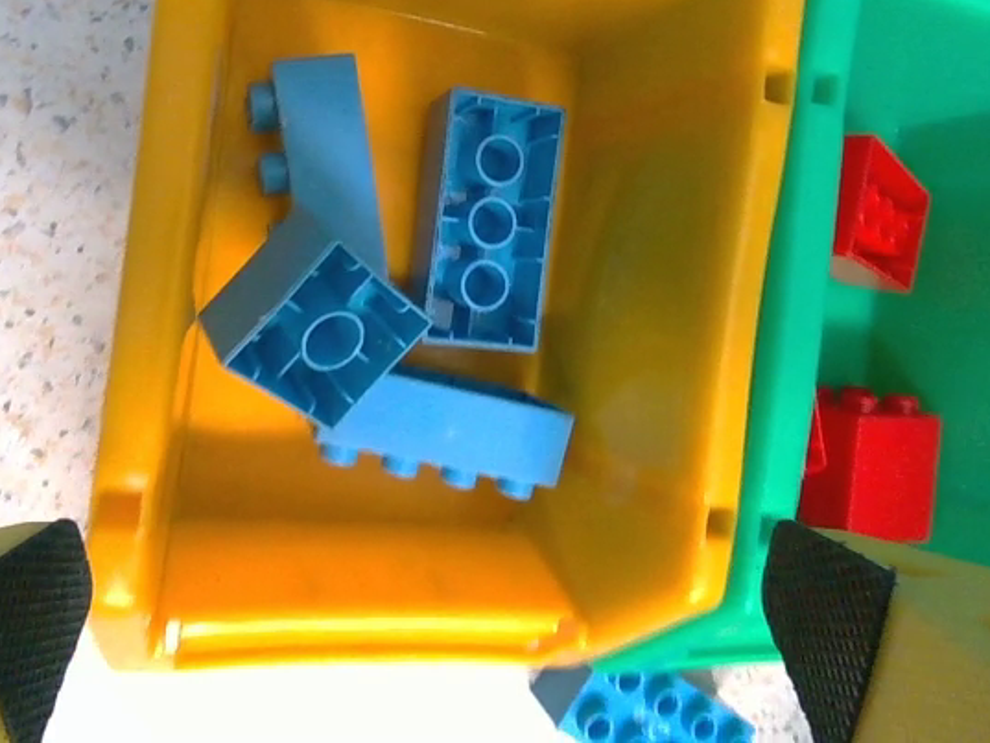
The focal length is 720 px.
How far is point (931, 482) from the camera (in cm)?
21.3
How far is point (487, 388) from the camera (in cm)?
19.3
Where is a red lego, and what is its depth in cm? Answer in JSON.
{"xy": [872, 489], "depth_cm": 20.7}
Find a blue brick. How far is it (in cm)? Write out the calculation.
Position in the image: (493, 148)
Opposite edges: (470, 345), (498, 97)
Apparent size = √((498 - 470)² + (345 - 97)²) = 250 px
Real size ≈ 6.3 cm
Distance from the camera = focal length × real size / apparent size = 720 × 6.3 / 250 = 18.1 cm
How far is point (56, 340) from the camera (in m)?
0.181
